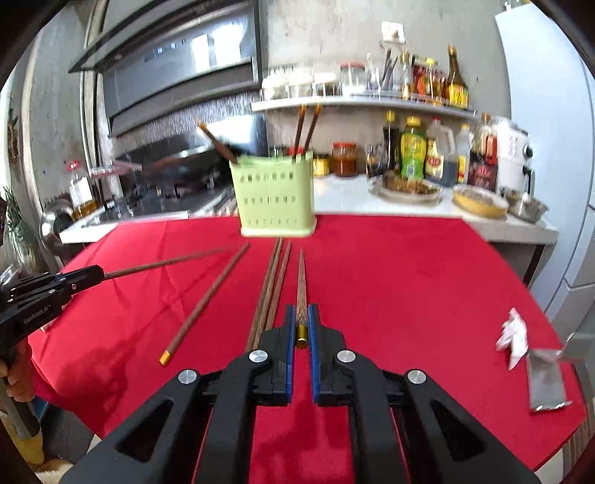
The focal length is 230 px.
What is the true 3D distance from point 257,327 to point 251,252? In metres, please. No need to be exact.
0.17 metres
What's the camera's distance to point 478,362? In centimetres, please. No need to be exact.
16 centimetres
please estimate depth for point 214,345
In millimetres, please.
214 millimetres
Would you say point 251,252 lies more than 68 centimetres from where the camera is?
Nope
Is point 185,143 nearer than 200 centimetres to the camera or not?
Yep
